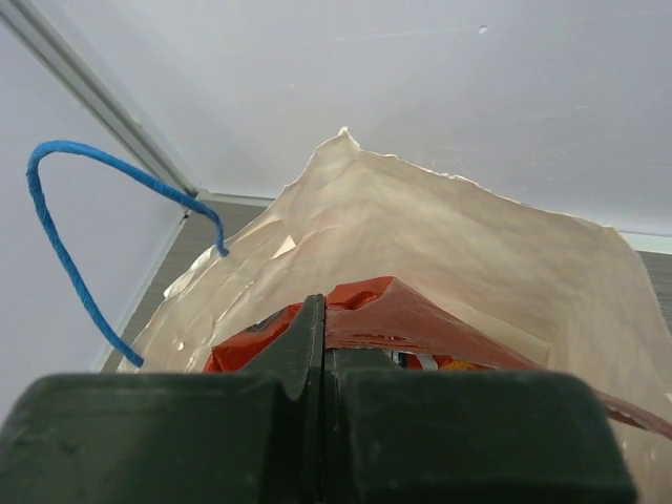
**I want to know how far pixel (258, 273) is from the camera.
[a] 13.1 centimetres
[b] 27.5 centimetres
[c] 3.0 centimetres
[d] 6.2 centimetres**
[b]

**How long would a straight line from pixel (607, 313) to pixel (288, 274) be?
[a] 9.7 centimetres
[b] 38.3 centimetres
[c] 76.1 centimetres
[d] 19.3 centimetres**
[d]

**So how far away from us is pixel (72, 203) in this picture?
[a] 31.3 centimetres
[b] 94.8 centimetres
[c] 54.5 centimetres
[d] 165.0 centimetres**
[c]

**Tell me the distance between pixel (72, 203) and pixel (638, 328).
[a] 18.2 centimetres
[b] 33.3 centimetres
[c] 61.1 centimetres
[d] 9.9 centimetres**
[c]

